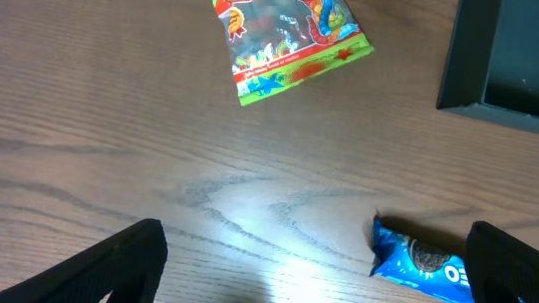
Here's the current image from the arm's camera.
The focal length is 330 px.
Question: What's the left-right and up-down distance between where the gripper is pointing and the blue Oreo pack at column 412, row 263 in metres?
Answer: right by 0.093, down by 0.178

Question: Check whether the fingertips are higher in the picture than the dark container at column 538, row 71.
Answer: No.

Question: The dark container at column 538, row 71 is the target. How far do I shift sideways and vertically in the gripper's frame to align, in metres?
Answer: right by 0.243, down by 0.031

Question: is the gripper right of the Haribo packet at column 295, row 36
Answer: Yes.

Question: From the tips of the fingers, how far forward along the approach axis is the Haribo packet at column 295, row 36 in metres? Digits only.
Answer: 0.244

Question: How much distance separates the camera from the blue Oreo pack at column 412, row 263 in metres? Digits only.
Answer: 0.301

